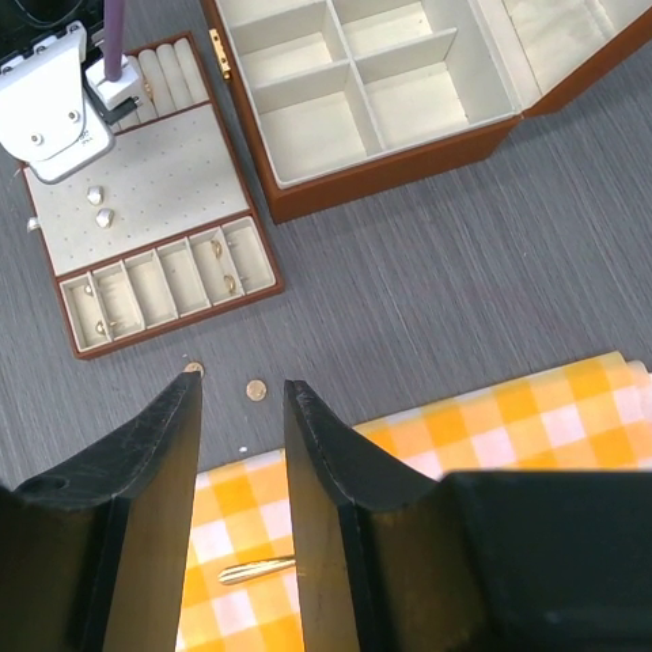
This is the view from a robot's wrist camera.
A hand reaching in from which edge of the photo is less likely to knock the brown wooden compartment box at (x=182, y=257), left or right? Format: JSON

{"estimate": "right"}

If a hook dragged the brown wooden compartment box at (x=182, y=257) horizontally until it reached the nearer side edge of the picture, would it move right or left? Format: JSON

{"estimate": "left"}

